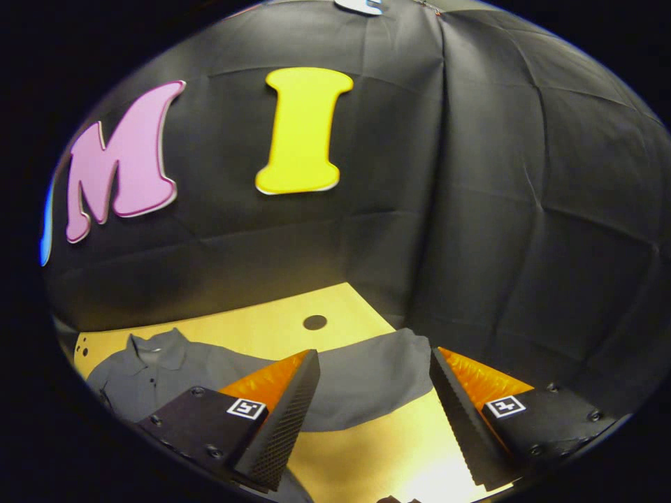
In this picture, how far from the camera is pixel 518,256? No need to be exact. about 37 centimetres
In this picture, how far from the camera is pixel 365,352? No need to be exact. about 35 centimetres
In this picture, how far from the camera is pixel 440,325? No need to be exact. about 51 centimetres
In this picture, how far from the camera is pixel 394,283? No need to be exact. about 59 centimetres
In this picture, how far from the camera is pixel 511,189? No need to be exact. about 36 centimetres
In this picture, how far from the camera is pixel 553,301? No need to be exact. about 30 centimetres
